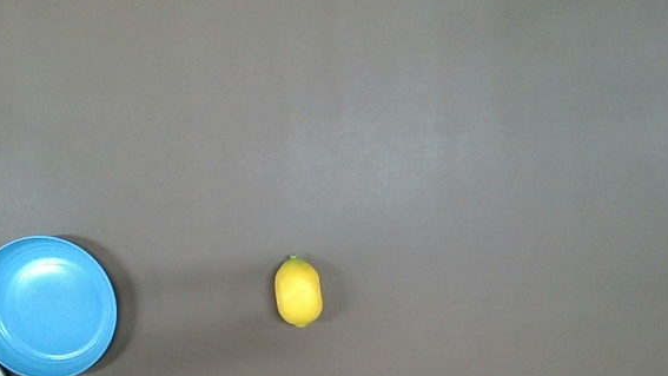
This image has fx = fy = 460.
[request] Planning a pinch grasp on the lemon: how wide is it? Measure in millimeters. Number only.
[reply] 55
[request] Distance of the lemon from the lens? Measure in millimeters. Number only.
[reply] 567
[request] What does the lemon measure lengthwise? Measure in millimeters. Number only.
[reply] 93
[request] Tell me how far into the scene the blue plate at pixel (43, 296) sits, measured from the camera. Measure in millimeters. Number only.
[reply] 627
